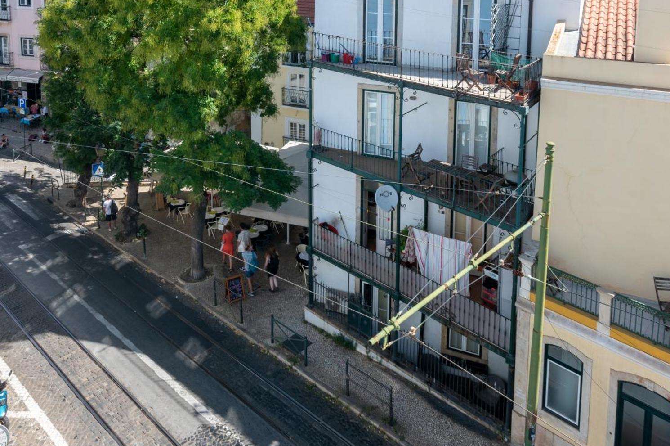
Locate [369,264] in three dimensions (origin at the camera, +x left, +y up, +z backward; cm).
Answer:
(-94, -115, -2416)

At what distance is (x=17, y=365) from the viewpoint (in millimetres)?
23561

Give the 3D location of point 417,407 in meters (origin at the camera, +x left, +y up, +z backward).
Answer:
(-2.05, -4.64, -22.07)

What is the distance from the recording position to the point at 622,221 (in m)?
18.7

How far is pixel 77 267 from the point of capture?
29.6m

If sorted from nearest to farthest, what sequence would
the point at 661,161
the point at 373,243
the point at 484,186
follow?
the point at 661,161 < the point at 484,186 < the point at 373,243

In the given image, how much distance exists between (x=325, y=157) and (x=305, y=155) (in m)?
5.57

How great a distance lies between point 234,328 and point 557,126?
1142cm

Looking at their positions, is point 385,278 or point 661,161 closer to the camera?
point 661,161

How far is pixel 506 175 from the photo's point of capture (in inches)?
847

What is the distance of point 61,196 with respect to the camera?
36.1 meters

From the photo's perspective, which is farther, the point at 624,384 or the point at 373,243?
the point at 373,243

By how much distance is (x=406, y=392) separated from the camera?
894 inches

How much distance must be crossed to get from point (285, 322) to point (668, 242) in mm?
11757

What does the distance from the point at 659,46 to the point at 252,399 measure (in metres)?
12.7

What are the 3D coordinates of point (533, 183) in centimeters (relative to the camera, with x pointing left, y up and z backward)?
(-456, 90, -2037)

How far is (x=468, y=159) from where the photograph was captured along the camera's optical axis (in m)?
22.7

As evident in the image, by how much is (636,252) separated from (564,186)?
2.08 metres

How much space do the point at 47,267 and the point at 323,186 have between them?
34.1 feet

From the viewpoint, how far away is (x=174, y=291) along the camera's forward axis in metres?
28.0

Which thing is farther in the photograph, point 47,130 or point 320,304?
point 47,130

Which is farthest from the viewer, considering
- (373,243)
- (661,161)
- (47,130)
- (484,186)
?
(47,130)

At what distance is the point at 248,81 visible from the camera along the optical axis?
86.6 feet
